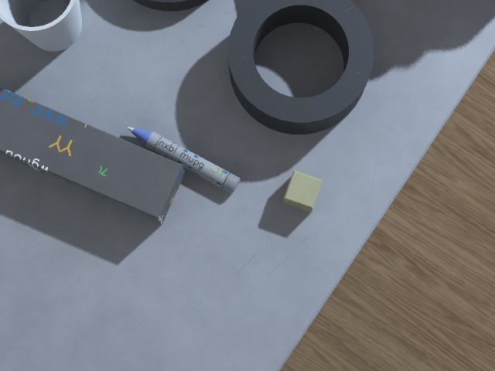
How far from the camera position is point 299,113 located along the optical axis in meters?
0.88

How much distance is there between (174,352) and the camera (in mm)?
900

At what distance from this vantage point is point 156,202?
0.88 m

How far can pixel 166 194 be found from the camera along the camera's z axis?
34.68 inches

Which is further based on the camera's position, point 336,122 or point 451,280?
point 451,280

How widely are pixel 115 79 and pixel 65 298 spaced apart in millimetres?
186

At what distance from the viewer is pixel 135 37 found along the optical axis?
37.00 inches

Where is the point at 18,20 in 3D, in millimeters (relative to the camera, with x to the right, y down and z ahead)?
(-185, -133, 905)

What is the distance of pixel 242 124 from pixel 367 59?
118mm

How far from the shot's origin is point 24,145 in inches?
34.93

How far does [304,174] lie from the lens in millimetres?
897

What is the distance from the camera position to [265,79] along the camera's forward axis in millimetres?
934

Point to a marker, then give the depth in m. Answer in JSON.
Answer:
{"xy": [187, 159], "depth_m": 0.909}

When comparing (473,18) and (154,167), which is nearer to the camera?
(154,167)

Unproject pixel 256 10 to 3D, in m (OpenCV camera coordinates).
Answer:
(0.007, -0.139, 0.893)

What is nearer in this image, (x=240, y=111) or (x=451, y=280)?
(x=240, y=111)

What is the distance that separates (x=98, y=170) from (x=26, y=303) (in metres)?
0.12

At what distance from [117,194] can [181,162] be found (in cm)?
6.2
